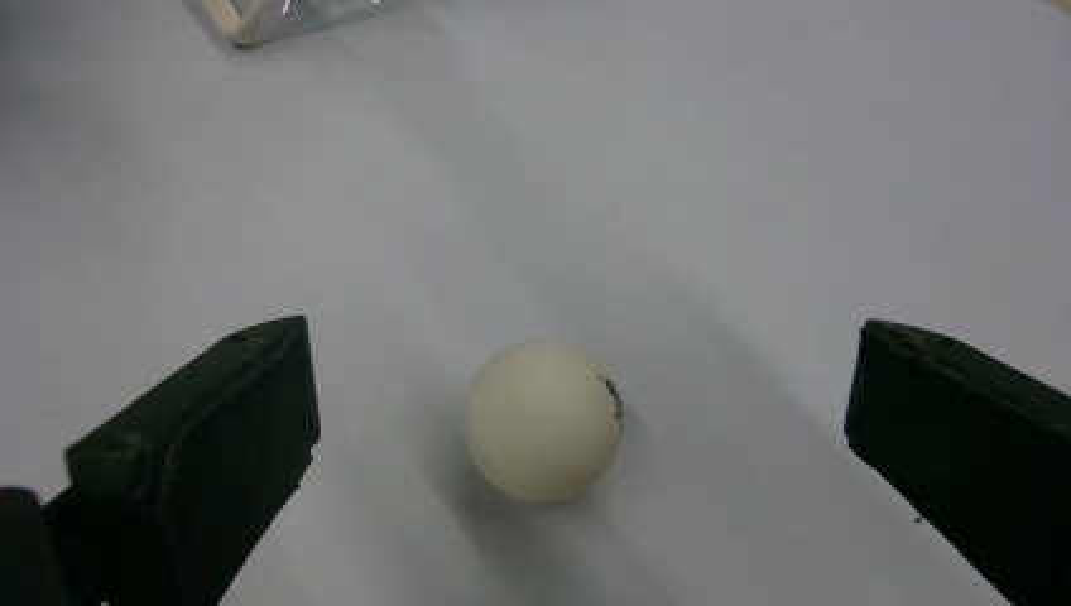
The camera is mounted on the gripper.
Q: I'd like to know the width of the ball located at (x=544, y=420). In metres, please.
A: 0.037 metres
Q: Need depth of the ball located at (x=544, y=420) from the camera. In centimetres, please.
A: 12.1 centimetres
